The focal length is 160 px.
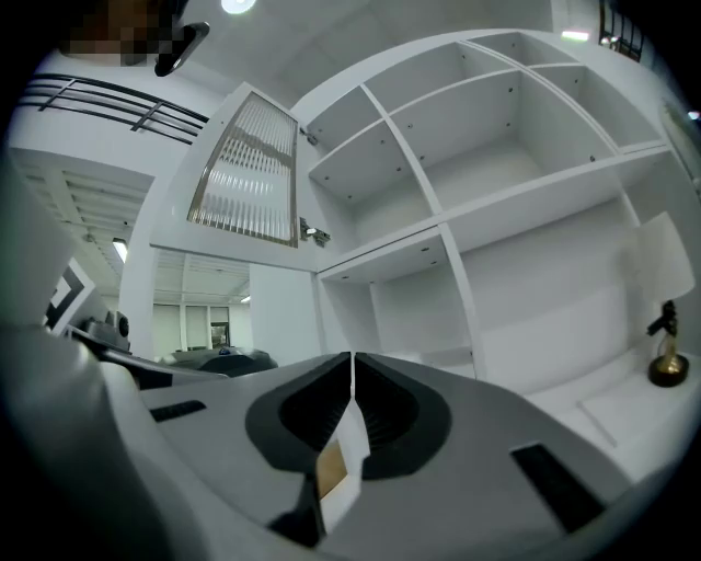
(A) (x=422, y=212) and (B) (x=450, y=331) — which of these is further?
(A) (x=422, y=212)

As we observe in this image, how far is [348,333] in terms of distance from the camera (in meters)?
0.390

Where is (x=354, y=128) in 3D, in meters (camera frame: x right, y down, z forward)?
(0.005, -0.639, 0.574)

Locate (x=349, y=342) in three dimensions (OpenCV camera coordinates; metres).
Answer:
(-0.008, 0.159, 0.385)

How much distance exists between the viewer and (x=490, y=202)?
0.190m

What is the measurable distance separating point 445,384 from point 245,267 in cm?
367.7

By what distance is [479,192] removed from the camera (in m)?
0.392

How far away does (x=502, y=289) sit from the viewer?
350 mm

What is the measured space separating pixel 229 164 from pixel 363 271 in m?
0.360

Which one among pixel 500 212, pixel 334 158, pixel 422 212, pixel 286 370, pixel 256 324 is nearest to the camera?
pixel 286 370

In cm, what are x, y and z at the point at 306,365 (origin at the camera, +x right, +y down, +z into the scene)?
(-2.7, 5.2, 8.8)

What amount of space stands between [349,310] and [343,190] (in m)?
0.417

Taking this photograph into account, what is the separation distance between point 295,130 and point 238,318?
6.525m

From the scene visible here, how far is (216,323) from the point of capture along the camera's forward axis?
4818mm

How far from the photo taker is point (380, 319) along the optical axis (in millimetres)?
527

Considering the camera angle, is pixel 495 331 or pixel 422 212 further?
pixel 422 212

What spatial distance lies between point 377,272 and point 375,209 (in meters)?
0.308

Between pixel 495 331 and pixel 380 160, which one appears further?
pixel 380 160

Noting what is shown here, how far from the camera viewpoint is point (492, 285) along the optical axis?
0.365 metres

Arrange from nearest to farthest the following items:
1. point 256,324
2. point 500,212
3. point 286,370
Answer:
point 286,370
point 500,212
point 256,324

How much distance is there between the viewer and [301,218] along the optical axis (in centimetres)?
37.4

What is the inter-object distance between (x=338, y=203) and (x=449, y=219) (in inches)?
17.02

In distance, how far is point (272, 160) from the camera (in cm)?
34.7
